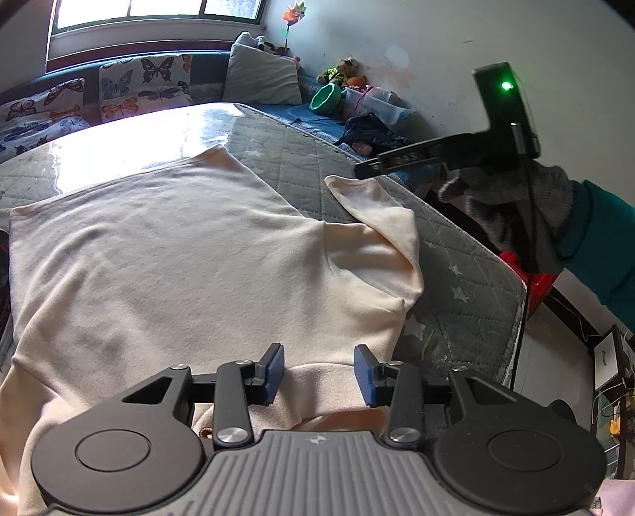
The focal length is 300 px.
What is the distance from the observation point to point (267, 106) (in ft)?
5.611

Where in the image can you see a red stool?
(531, 281)

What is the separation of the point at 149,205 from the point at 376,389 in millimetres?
258

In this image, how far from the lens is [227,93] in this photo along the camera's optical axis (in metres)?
1.663

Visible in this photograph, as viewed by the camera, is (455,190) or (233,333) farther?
(455,190)

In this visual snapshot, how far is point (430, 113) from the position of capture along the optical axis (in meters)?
1.667

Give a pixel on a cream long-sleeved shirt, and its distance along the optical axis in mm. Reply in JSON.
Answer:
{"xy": [178, 253], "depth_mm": 211}

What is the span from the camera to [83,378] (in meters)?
0.123

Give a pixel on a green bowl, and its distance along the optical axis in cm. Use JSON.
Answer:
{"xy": [327, 97], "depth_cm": 178.1}

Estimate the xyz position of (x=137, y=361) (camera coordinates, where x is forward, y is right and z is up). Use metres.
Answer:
(0.144, -0.108, -0.047)

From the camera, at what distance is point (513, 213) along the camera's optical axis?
212 mm

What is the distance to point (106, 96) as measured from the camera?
1052 millimetres

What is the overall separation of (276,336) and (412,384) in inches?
4.49

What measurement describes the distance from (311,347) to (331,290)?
0.053 metres

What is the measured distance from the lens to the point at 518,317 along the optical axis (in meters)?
0.289

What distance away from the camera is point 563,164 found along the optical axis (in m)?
1.236

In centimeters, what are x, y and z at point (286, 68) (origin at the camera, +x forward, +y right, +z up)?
(179.3, -27.4, 160.7)

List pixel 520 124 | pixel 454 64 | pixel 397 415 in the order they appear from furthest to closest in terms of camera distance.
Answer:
pixel 454 64, pixel 520 124, pixel 397 415

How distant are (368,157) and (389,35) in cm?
115.0

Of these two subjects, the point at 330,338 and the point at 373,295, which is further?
the point at 373,295

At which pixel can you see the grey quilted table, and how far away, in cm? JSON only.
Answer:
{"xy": [456, 269], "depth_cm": 31.3}
